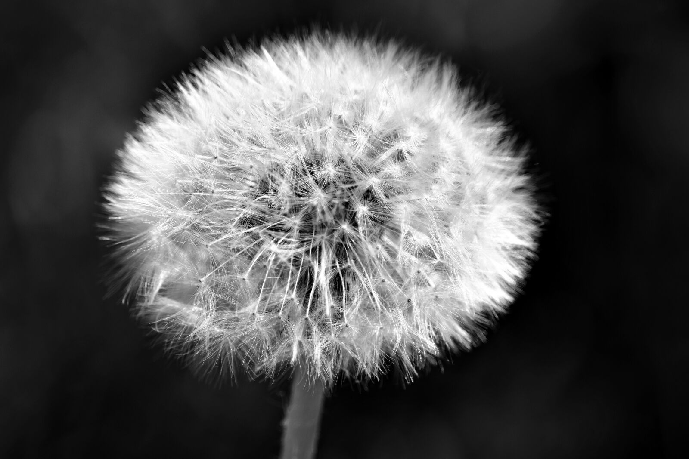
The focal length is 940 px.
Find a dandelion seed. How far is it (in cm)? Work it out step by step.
Pixel: (320, 209)
Edge pixels: (110, 209), (537, 213)
Size in the image = √((537 − 110)² + (213 − 209)²) = 427 px
Actual size ≈ 4.5 cm
Depth = focal length × actual size / size in the image = 940 × 4.5 / 427 = 9.9 cm
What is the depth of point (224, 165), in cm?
9.7
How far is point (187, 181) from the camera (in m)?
0.098
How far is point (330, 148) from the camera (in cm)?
9.7
